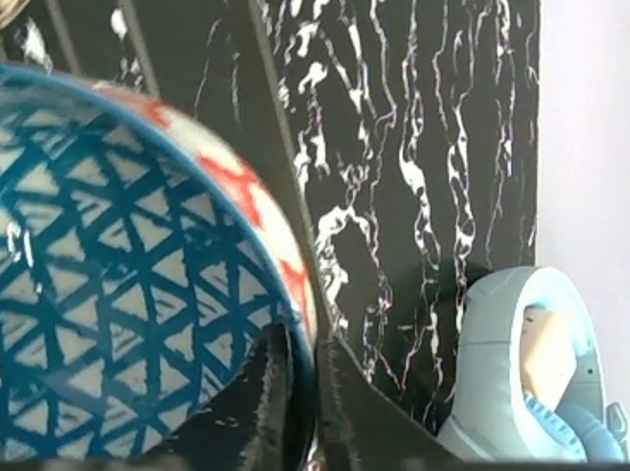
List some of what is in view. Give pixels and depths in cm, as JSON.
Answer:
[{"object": "blue headphones", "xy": [529, 356], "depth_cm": 44.2}, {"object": "blue patterned bowl", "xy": [47, 287], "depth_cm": 18.1}]

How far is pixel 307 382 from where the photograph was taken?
5.06 inches

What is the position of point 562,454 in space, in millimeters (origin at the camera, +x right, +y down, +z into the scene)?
(147, 131, 396)

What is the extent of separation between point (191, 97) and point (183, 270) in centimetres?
13.7

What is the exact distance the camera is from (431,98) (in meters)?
0.430

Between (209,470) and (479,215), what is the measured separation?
1.412 feet

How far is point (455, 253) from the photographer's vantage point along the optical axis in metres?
0.463

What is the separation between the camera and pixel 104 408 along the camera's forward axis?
0.600 ft

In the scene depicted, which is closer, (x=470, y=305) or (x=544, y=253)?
(x=470, y=305)

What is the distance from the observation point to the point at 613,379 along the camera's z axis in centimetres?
56.9

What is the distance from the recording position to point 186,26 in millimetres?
289

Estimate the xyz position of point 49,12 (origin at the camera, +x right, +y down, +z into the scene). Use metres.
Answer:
(-0.096, -0.080, 0.244)

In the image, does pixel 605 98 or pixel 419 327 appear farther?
pixel 605 98

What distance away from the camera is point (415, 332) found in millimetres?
432

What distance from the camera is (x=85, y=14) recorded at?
255 millimetres

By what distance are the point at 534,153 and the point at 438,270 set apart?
16.3 cm

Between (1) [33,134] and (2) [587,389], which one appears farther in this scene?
(2) [587,389]

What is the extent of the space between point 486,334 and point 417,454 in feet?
1.161
